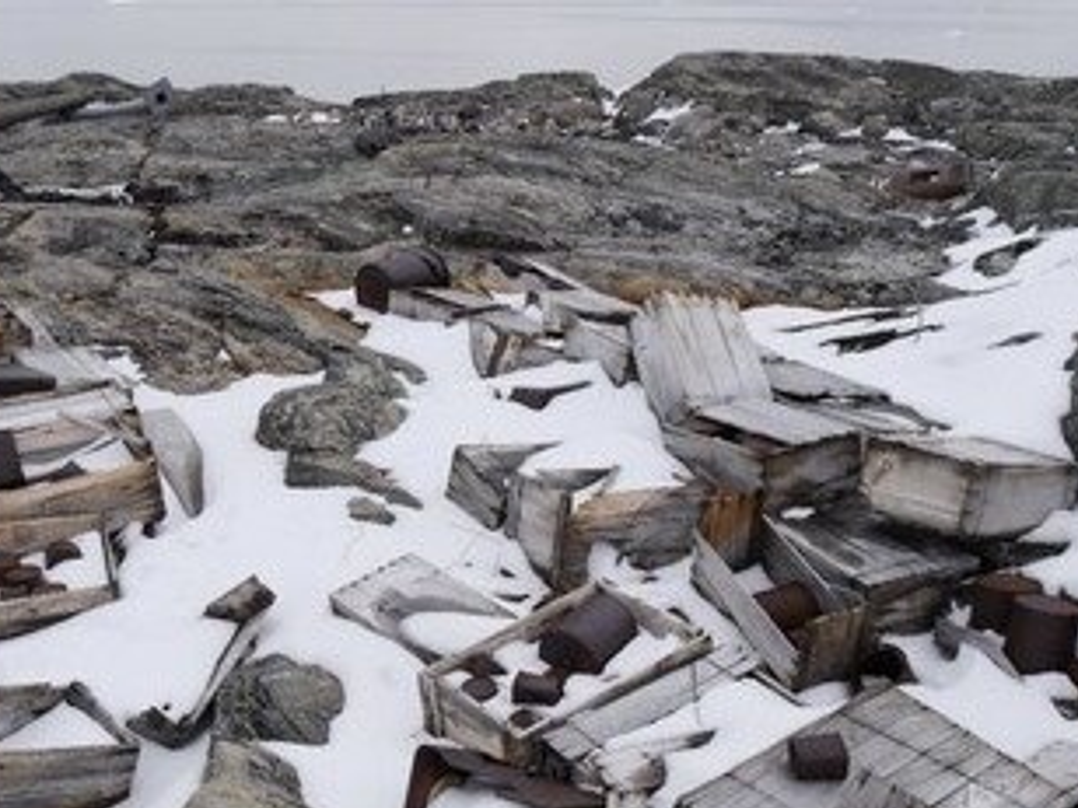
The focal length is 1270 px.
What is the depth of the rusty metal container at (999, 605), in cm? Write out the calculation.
Endpoints: (968, 591), (1041, 591)
Physical size ≈ 36.5 cm
Size in the image = 1041 - 968 = 73 px
Depth = focal length * physical size / size in the image = 1270 * 36.5 / 73 = 635.0 cm
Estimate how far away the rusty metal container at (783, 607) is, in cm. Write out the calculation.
Endpoints: (772, 586), (802, 627)
Physical size ≈ 26.1 cm
Size in the image = sqrt((802 - 772)^2 + (627 - 586)^2) = 51 px
Depth = focal length * physical size / size in the image = 1270 * 26.1 / 51 = 649.9 cm
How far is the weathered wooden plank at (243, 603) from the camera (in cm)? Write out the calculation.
Endpoints: (205, 617), (260, 579)
Physical size ≈ 35.7 cm
Size in the image = sqrt((260 - 205)^2 + (617 - 579)^2) = 67 px
Depth = focal length * physical size / size in the image = 1270 * 35.7 / 67 = 676.7 cm
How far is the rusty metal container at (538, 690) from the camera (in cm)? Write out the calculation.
Endpoints: (511, 687), (564, 690)
Physical size ≈ 24.0 cm
Size in the image = sqrt((564 - 511)^2 + (690 - 687)^2) = 53 px
Depth = focal length * physical size / size in the image = 1270 * 24.0 / 53 = 575.1 cm
